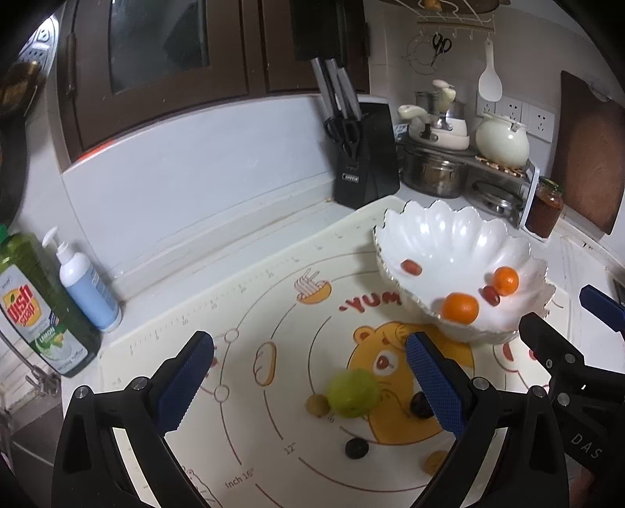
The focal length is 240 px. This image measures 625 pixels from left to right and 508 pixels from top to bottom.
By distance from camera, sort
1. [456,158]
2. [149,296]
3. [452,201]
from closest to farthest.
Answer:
[149,296], [456,158], [452,201]

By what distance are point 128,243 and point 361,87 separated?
71.1cm

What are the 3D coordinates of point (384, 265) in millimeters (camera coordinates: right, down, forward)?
(83, 0, 259)

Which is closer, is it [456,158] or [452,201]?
[456,158]

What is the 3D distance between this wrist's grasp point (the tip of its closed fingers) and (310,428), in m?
0.14

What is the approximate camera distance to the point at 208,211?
0.40m

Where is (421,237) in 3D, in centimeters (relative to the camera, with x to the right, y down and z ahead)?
(18.9, -4.8, 37.4)

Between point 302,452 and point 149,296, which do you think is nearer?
point 302,452

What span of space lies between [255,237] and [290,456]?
0.38m

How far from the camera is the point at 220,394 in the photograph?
0.22m

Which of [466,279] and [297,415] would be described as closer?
[297,415]

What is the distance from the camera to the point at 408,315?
288 millimetres

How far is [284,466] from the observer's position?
16.1 cm

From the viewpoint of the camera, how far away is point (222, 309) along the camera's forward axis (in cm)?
31.7

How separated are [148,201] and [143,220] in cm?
3.4

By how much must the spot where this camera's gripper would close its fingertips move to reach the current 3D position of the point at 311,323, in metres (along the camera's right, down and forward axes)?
(0.002, 0.037, 0.162)

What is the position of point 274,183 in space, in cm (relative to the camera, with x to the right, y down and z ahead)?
(-7.3, -16.7, 46.7)

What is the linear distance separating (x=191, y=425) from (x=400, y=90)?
88.4 cm

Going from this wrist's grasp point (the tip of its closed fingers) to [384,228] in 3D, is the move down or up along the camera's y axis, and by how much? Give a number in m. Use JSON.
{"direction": "up", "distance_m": 0.089}

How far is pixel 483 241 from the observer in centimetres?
34.8

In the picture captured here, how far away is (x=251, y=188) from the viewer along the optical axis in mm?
439

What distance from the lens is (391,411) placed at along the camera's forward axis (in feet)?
0.64

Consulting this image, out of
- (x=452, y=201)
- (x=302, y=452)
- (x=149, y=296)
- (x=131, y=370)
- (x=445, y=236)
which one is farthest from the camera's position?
(x=452, y=201)

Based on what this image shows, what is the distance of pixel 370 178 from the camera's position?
46.8cm

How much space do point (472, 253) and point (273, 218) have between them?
0.40 meters

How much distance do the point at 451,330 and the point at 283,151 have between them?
42.6cm

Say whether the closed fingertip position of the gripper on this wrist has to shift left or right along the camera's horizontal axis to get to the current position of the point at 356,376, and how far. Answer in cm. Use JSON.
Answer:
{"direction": "right", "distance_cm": 4.1}
